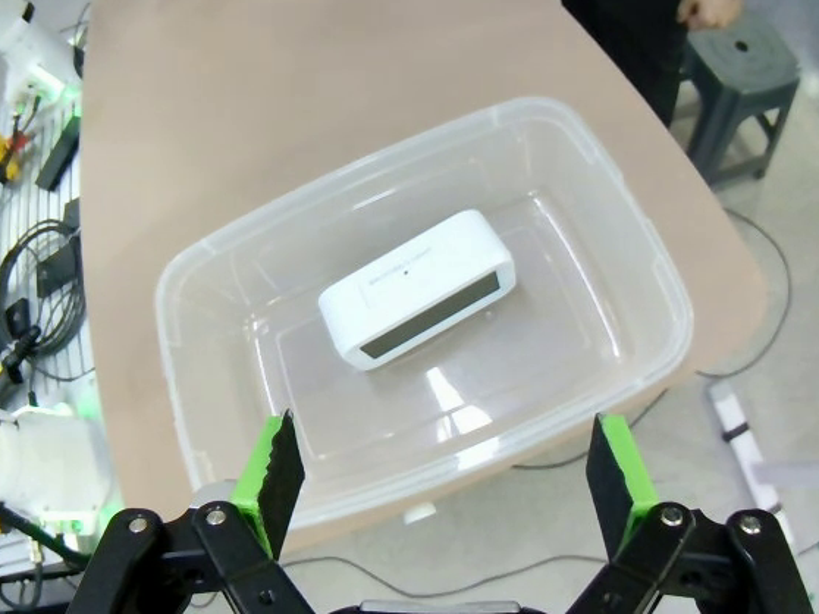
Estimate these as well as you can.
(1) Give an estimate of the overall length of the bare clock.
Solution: roughly 5 inches
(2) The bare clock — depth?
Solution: roughly 14 inches
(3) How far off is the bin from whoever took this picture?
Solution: roughly 16 inches
